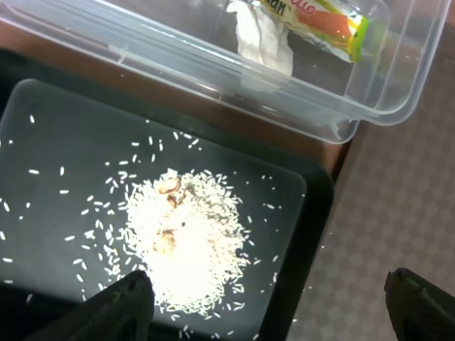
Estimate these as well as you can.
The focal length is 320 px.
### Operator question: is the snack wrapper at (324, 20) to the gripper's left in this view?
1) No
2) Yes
1

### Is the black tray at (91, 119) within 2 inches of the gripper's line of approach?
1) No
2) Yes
1

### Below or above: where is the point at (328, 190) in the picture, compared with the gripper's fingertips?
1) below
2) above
2

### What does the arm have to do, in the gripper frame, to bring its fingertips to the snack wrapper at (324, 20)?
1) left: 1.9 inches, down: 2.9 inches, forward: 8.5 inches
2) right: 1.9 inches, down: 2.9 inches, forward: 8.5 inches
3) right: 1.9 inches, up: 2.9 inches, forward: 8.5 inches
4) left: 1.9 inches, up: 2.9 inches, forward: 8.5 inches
3

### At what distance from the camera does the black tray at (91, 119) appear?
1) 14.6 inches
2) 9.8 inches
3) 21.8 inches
2

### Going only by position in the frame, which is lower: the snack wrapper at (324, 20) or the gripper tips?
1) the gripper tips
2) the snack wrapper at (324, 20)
1

